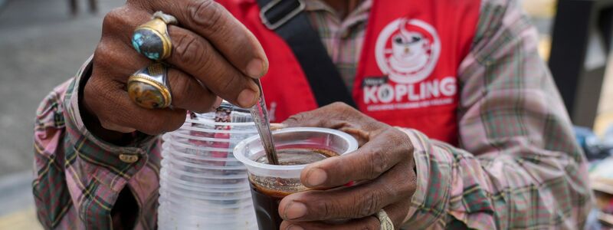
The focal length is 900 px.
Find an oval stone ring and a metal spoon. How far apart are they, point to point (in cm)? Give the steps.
Oval stone ring: at (154, 37), depth ≈ 51.1 cm
Metal spoon: at (263, 126), depth ≈ 55.4 cm
Offset in the image plane ≈ 7.9 cm
Depth offset = 55.4 − 51.1 = 4.3 cm
Straight-line distance = √(offset in the image plane² + depth offset²) = √(7.9² + 4.3²) = 9.0 cm
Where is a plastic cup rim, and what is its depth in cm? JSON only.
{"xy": [284, 130], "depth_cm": 59.3}
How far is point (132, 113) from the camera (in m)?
0.551
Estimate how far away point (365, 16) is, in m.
0.824
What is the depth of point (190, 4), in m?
0.523
